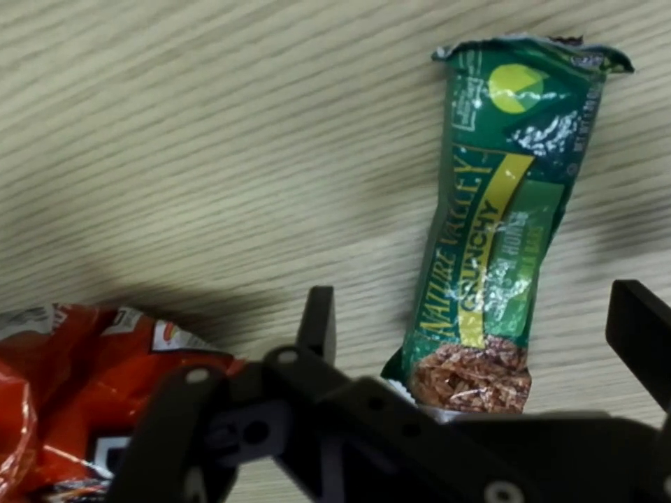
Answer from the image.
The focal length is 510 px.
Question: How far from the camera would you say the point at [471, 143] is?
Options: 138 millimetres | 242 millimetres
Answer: 138 millimetres

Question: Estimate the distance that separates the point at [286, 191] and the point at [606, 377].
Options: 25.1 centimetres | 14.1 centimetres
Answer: 14.1 centimetres

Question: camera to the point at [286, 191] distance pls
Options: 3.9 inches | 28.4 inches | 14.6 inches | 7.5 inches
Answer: 7.5 inches

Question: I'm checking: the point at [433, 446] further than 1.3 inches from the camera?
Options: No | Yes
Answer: Yes

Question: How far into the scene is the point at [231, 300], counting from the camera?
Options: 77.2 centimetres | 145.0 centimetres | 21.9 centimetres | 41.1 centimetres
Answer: 21.9 centimetres

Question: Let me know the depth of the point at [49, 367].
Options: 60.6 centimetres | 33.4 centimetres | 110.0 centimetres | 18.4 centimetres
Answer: 18.4 centimetres

